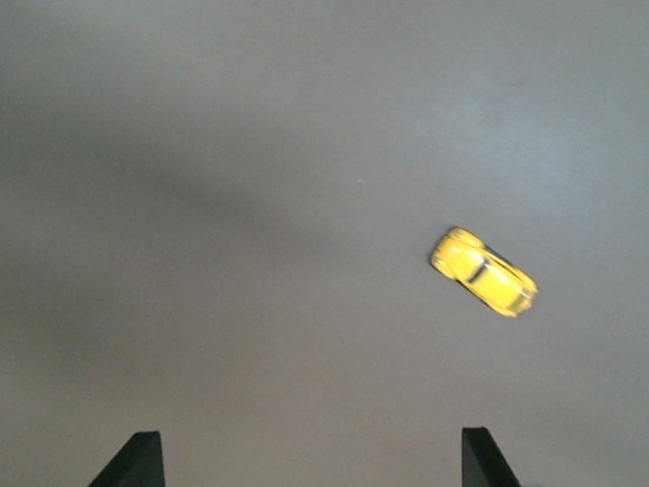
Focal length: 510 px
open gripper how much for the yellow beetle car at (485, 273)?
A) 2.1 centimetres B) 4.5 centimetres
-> B
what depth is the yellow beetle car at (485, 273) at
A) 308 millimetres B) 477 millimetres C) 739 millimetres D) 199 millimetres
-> B
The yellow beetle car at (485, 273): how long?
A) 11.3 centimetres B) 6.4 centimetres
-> A
